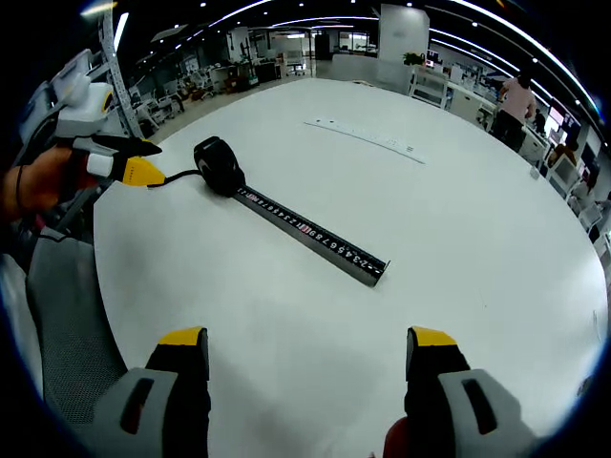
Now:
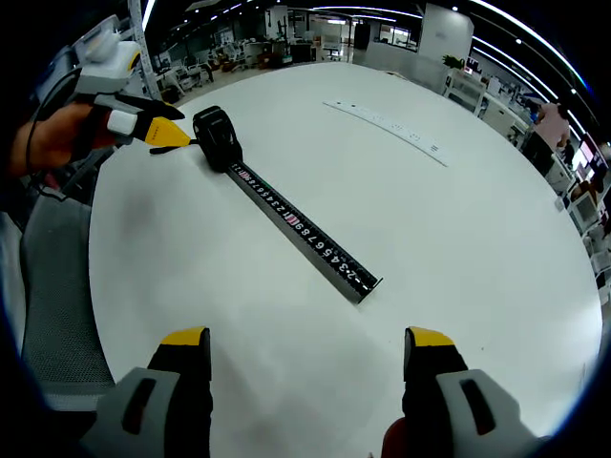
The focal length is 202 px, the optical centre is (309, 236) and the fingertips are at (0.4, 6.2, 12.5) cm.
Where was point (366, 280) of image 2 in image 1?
[377, 265]
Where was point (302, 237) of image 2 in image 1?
[317, 241]
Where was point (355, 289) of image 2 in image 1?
[371, 275]
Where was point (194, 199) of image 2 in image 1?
[206, 224]
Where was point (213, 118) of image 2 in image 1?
[215, 148]
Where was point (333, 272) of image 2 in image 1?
[349, 264]
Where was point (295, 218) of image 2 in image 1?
[307, 226]
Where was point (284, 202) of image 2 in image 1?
[295, 215]
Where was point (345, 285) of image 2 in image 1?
[361, 273]
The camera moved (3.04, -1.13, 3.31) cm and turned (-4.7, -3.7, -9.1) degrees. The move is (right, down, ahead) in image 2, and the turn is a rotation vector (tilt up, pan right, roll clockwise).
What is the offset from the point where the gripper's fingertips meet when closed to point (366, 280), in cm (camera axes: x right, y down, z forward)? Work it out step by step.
Match in image 1: (377, 265)
Lens distortion: small
Without the rotation = (377, 265) rotated by (4.7, 3.7, 9.1) degrees = (387, 260)
Parallax in x = 387 - 366 = 21 px
Pixels from centre = 387 - 309 = 78 px
Depth = (focal length × move right - pixels from centre × move ahead) / parallax = (202 × 3.04 - 78 × 3.31) / 21 = (614.08 - 258.18) / 21 = 355.9 / 21 = 16.9 cm
Right of the camera ≈ 5.0 cm
Down from the camera ≈ 3.9 cm
Offset = (right, down, depth) - fingertips = (5.0, 3.9, 16.9) - (0.4, 6.2, 12.5) = (4.6, -2.3, 4.4) cm
Would the fingertips close on that exact spot? no
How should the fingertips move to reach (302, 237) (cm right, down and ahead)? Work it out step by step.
Match in image 1: (317, 241)
Lens distortion: small
Without the rotation = (317, 241) rotated by (4.7, 3.7, 9.1) degrees = (331, 227)
Parallax in x = 331 - 302 = 29 px
Pixels from centre = 331 - 309 = 22 px
Depth = (focal length × move right - pixels from centre × move ahead) / parallax = (202 × 3.04 - 22 × 3.31) / 29 = (614.08 - 72.82) / 29 = 541.26 / 29 = 18.7 cm
Right of the camera = (x - centre x) × depth / focal length = (302 - 309) × 18.7 / 202 = -0.6 cm
Down from the camera = (y - centre y) × depth / focal length = (237 - 236) × 18.7 / 202 = 0.1 cm
Offset = (right, down, depth) - fingertips = (-0.6, 0.1, 18.7) - (0.4, 6.2, 12.5) = (-1.0, -6.1, 6.2) cm
Would the fingertips close on that exact spot? no
